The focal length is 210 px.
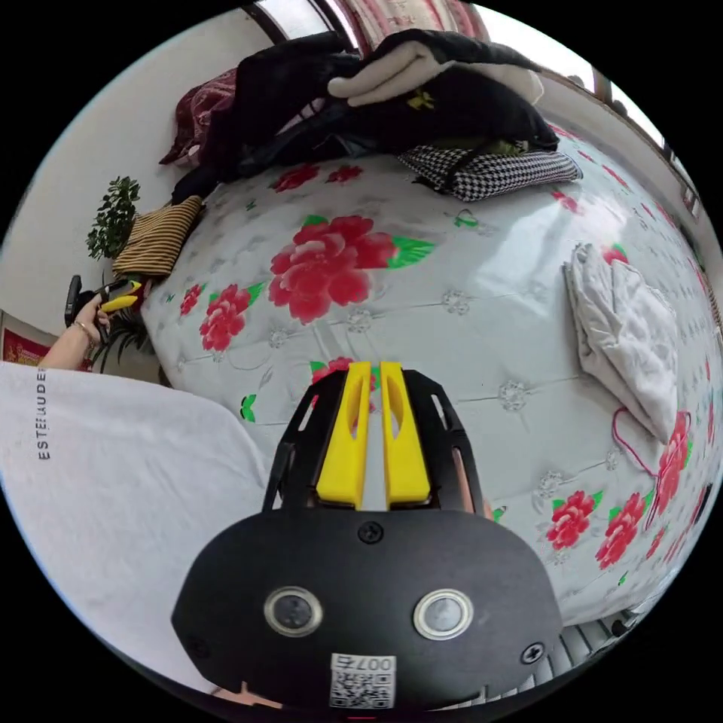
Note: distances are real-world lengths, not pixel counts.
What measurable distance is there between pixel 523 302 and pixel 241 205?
1.997ft

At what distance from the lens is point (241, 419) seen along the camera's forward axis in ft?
0.73

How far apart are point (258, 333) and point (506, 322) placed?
0.29 metres

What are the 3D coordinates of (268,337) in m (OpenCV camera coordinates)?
(-0.117, -0.040, 0.242)

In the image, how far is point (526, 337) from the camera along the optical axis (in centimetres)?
17.9

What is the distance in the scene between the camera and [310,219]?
0.28 meters

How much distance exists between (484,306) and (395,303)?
9.6 centimetres

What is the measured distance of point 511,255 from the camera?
0.664 feet

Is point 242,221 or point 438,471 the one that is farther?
point 242,221

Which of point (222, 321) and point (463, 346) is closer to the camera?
point (463, 346)

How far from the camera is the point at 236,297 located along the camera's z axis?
0.28 meters

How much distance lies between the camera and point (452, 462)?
0.07 meters

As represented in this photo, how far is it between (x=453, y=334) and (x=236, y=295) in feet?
1.00

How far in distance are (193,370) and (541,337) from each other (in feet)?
1.51

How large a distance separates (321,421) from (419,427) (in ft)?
0.13

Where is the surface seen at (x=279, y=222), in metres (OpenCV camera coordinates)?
(-0.149, -0.257, 0.300)

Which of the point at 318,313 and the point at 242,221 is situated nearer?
the point at 318,313

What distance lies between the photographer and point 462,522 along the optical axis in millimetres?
44

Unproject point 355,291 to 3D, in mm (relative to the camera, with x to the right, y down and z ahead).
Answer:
(-10, -89, 230)

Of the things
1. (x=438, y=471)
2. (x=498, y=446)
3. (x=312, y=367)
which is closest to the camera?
(x=438, y=471)

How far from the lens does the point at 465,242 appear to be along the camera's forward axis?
8.63 inches

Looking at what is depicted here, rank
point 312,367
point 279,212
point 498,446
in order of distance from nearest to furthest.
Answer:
point 498,446, point 312,367, point 279,212

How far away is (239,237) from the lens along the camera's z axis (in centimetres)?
32.4
